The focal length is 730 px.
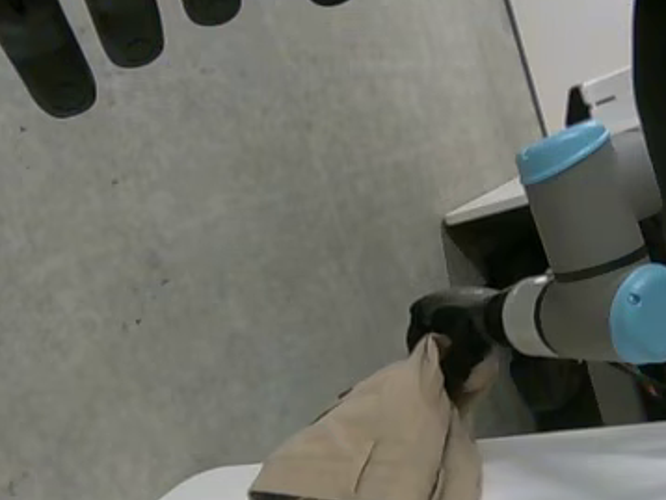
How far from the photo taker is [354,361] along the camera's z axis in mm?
1314

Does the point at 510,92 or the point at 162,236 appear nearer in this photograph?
the point at 162,236

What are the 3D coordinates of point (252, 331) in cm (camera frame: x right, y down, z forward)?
(-12.1, 12.4, 109.7)

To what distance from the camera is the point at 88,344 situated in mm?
852

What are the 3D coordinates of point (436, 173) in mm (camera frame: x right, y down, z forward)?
(256, -187, 1808)

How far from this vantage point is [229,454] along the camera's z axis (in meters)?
1.001

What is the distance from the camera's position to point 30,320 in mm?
798

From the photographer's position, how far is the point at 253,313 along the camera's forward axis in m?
1.111

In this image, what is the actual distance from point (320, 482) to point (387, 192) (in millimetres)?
1022

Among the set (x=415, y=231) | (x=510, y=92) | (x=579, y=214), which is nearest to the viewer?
(x=579, y=214)

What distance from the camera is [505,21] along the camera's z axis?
2612 millimetres

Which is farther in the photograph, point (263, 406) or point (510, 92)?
point (510, 92)

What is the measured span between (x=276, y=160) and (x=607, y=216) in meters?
0.807

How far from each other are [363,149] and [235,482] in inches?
33.23

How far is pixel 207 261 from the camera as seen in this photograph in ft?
3.457

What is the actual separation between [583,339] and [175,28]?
823 mm

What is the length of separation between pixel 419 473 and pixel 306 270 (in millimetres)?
708

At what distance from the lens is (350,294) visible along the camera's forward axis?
1.353m

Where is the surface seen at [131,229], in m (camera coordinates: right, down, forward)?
(-0.259, -0.025, 0.947)

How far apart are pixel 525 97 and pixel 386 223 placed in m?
1.326

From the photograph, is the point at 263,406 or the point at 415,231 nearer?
the point at 263,406

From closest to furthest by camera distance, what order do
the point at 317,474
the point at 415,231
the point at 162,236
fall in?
the point at 317,474 → the point at 162,236 → the point at 415,231

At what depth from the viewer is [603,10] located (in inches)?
96.72
